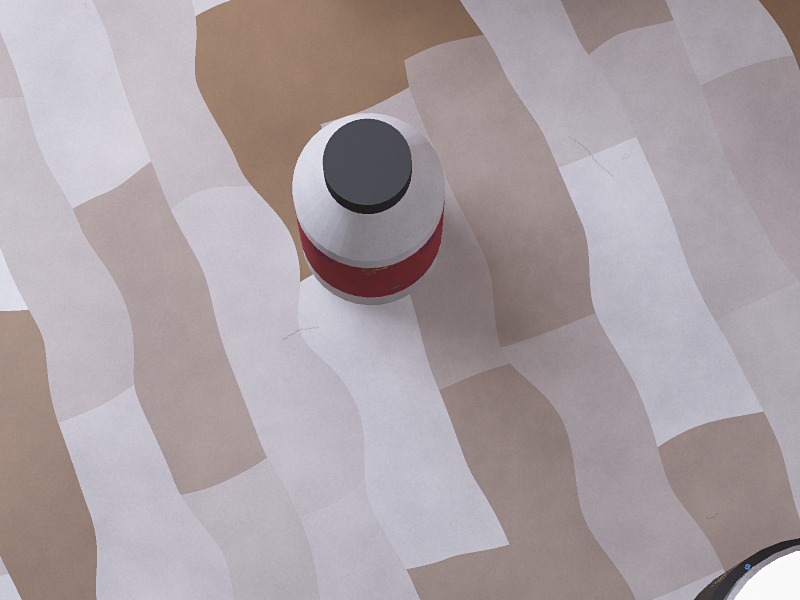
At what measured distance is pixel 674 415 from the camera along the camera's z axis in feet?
2.887

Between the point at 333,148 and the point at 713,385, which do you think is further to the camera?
the point at 713,385

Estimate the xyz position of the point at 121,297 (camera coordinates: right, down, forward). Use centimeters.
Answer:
(-10.6, -0.1, 88.9)

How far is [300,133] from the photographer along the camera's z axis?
90.2 centimetres

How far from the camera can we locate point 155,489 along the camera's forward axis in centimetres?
87.5

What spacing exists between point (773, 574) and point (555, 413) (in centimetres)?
13.9

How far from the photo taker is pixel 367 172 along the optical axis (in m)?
0.784

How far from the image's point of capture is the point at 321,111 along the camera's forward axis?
904 mm

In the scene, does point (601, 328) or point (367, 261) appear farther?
point (601, 328)

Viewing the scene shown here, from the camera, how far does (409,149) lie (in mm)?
786

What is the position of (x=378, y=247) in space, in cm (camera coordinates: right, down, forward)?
(-0.7, -1.8, 80.8)

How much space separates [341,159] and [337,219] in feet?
0.085

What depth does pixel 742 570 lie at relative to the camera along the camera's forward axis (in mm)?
785

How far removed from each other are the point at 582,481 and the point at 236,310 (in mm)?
146

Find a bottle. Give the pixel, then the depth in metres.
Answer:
(369, 207), 0.786 metres

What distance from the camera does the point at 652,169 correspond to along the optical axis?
89.9 centimetres

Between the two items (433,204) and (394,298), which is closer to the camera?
(433,204)
